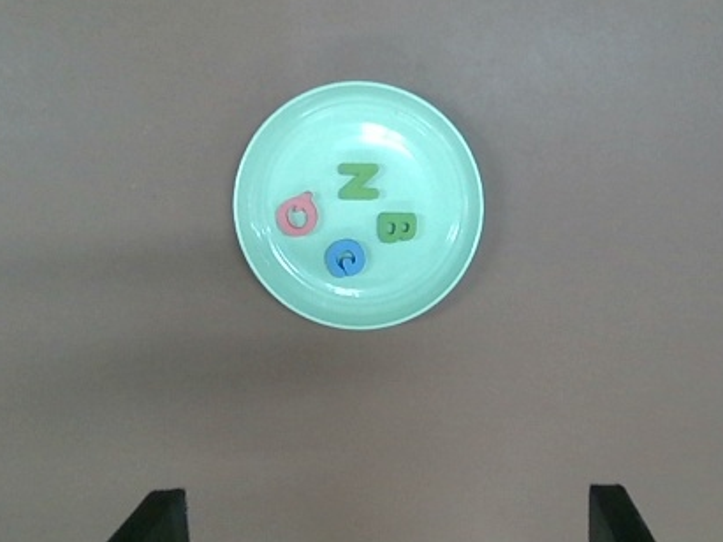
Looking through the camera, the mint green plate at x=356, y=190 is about 560 mm away.
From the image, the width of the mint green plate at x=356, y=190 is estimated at 197 mm.
